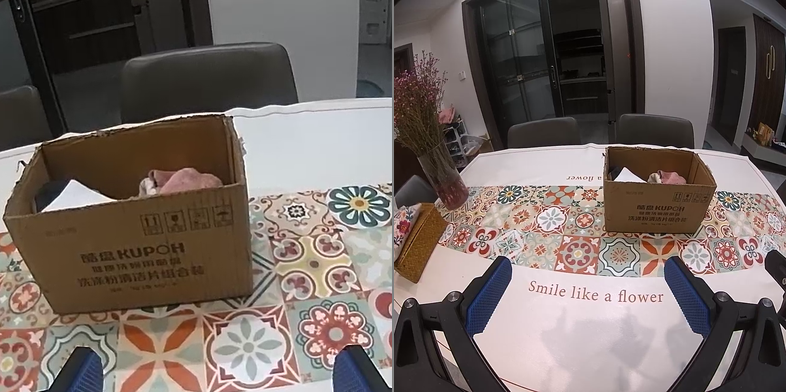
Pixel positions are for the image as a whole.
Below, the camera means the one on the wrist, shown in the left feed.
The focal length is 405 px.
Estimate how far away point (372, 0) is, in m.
3.032
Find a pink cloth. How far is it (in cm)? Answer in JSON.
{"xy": [182, 179], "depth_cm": 44.0}
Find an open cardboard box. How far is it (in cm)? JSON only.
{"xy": [138, 253], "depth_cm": 38.4}
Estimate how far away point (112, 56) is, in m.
3.276
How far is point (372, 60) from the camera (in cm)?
298.0
